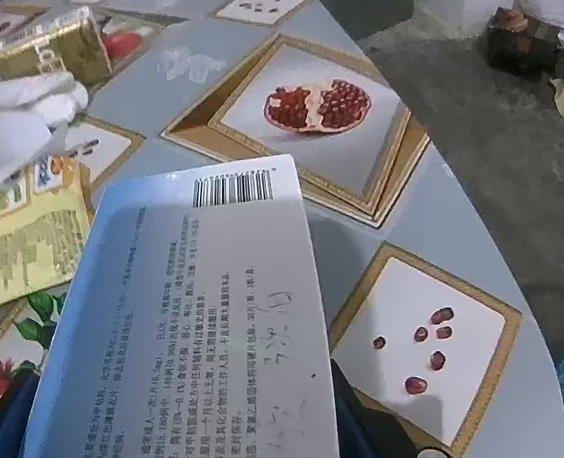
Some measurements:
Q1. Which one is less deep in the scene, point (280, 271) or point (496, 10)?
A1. point (280, 271)

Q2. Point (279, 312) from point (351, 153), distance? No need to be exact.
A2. 14 cm

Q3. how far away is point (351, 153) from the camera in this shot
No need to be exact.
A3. 23 cm

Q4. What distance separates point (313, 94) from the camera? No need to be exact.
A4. 26 cm

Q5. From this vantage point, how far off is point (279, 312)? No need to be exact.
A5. 11 cm

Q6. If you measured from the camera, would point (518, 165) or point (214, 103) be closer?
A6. point (214, 103)

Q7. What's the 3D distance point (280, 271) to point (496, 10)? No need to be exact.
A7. 143 cm

